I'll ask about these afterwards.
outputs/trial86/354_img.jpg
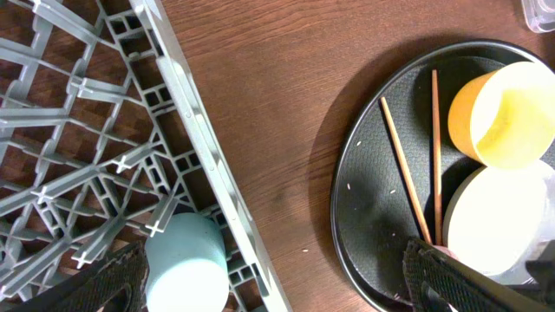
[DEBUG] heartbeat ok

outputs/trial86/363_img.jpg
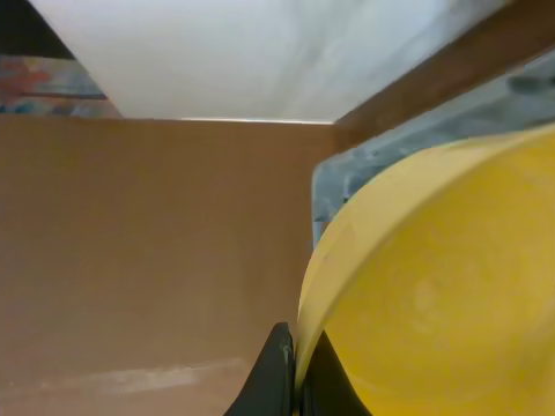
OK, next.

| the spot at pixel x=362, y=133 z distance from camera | 0.555 m |
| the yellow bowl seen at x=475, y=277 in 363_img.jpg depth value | 0.133 m |
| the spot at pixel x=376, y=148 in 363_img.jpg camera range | 0.306 m |
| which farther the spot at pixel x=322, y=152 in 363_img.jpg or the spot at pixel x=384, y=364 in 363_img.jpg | the spot at pixel x=322, y=152 in 363_img.jpg |
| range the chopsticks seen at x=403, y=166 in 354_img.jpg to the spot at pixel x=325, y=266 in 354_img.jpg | 0.154 m |
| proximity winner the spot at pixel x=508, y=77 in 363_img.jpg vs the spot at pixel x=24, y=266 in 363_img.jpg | the spot at pixel x=508, y=77 in 363_img.jpg |
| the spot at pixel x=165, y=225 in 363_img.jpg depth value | 0.623 m |
